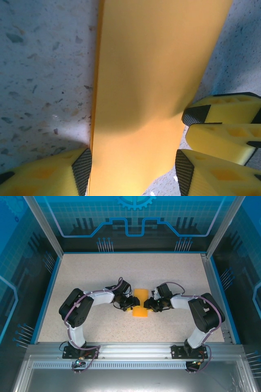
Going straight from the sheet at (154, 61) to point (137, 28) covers 0.023 m.
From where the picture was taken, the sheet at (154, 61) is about 0.092 m away.
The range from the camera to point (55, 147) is 0.078 m.
